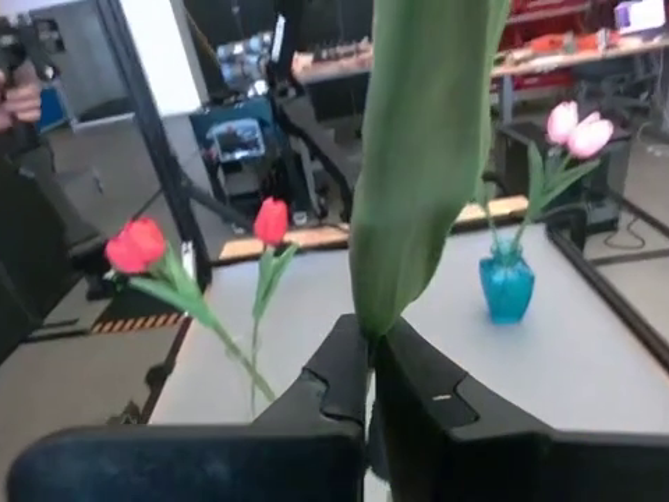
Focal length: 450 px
Estimate how far from the lens the surface at (x=593, y=260) is.
222.5 cm.
quick check: the surface at (x=300, y=243) or the surface at (x=462, y=20) closer to cam?
The surface at (x=462, y=20).
Please identify which of the surface at (x=593, y=313) and the surface at (x=200, y=233) is nearest the camera.
The surface at (x=593, y=313).
Camera distance of the surface at (x=27, y=230)?
260.0 cm.
Find the depth of the surface at (x=453, y=84).
8.6 cm.
